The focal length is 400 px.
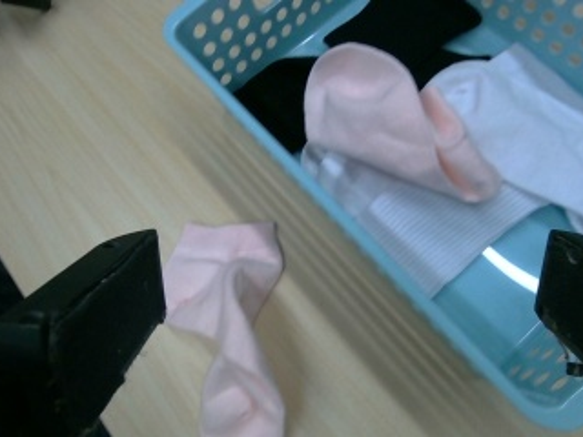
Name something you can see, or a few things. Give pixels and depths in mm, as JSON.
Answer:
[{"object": "loose pink sock", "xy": [226, 308], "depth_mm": 220}]

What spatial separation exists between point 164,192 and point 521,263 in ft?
0.829

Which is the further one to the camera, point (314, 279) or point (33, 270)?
point (33, 270)

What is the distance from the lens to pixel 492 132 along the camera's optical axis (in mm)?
240

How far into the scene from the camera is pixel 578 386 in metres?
0.149

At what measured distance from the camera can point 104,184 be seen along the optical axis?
31.5 centimetres

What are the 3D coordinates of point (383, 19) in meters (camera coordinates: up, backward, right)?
(0.152, -0.297, 0.070)

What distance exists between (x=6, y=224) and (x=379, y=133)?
0.960 ft

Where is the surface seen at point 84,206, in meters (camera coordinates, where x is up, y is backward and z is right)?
(0.009, -0.312, -0.158)

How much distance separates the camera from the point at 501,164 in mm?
237

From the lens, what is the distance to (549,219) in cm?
24.4

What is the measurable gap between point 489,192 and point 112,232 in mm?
261

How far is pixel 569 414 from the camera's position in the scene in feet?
0.481

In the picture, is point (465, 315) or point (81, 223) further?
point (81, 223)

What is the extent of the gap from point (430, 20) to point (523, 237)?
6.77 inches

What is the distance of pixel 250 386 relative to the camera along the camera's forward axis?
8.73 inches

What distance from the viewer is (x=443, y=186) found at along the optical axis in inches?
8.95

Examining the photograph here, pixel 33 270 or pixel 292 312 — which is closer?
pixel 292 312
